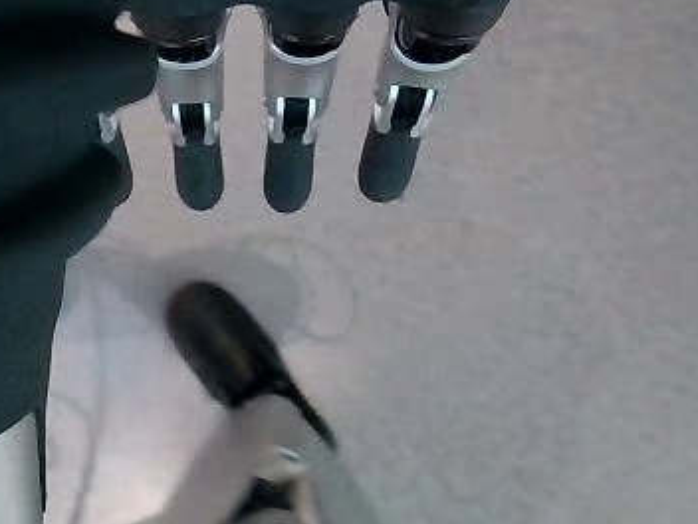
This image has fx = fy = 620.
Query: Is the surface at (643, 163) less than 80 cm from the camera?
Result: yes
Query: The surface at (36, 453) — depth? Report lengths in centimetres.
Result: Close to 8.8 cm.
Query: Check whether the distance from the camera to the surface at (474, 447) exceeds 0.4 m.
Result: yes
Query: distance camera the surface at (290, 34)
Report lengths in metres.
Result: It's roughly 0.153 m from the lens.
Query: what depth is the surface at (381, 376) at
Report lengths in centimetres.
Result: Estimated at 55.1 cm.
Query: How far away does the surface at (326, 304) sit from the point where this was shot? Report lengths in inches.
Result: About 21.9 in from the camera.
